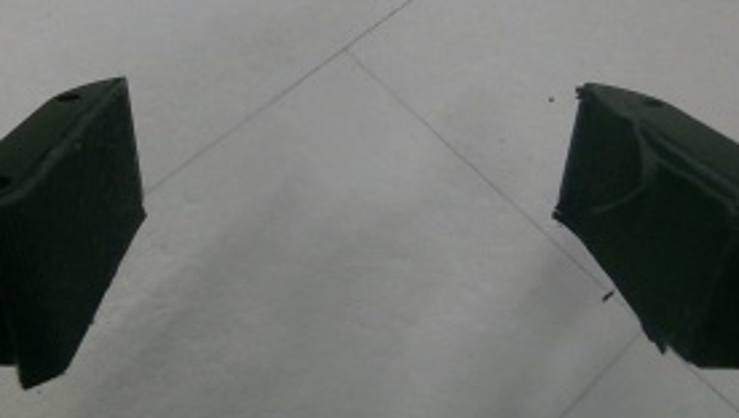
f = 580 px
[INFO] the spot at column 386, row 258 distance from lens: 126 millimetres
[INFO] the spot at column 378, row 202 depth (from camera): 131 millimetres
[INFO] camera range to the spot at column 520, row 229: 130 millimetres
